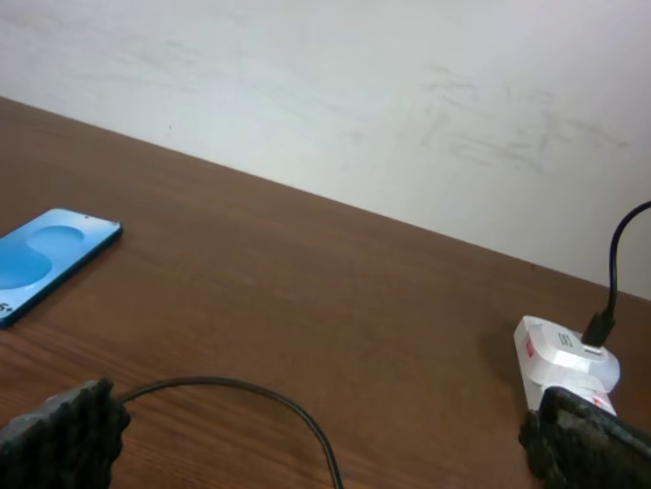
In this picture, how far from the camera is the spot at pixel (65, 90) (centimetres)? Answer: About 66.0 cm.
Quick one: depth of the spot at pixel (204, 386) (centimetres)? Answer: Depth: 30.5 cm.
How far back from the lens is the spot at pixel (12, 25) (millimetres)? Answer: 635 mm or so.
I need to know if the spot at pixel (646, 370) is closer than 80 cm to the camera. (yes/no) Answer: yes
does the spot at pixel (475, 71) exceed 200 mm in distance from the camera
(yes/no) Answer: yes
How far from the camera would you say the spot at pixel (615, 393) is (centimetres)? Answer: I'd say 40.4 cm.
